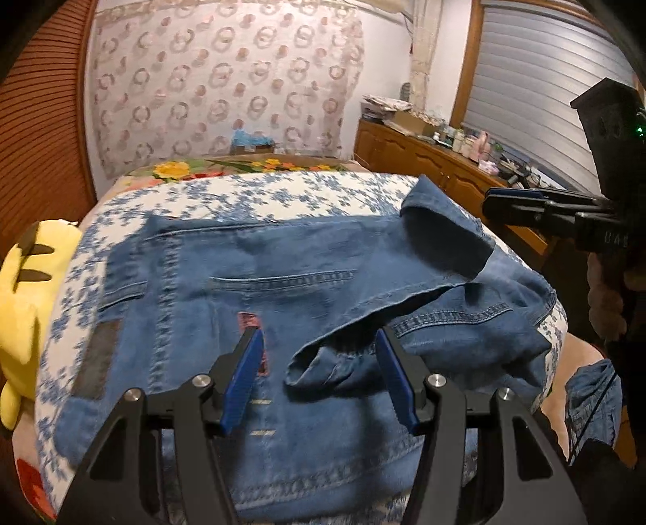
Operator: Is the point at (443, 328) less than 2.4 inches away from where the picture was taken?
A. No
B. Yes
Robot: A
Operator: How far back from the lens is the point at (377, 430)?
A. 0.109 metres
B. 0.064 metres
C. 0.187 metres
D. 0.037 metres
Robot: A
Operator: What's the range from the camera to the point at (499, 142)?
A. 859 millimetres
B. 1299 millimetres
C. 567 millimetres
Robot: B
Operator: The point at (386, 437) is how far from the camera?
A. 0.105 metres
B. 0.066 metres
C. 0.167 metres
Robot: A
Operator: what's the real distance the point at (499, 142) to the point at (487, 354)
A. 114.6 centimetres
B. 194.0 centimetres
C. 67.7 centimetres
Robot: B
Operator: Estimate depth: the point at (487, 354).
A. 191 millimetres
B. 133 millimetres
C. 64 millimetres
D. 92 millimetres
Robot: B
